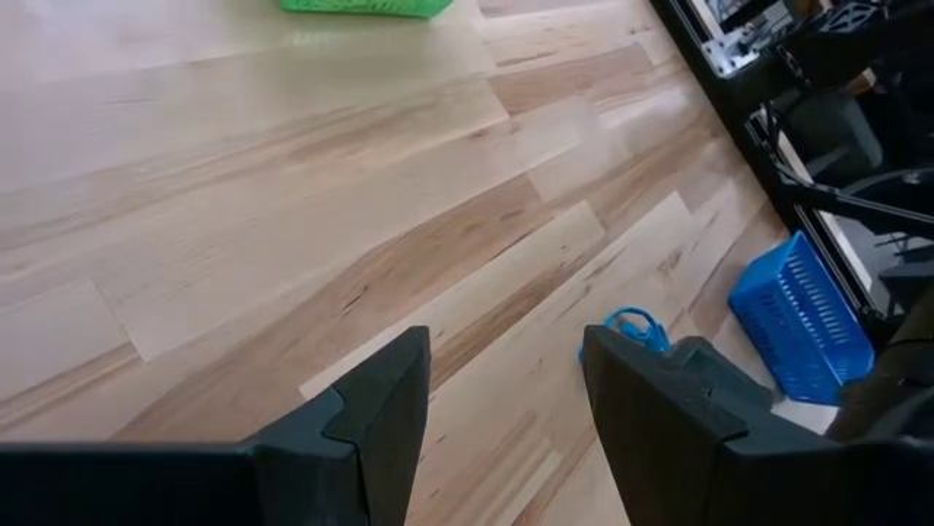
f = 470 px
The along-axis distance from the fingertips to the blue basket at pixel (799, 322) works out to 11.6in.
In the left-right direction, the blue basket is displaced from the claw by 11.6in right.
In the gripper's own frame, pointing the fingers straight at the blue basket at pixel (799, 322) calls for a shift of 11.6in right and 5.6in down.
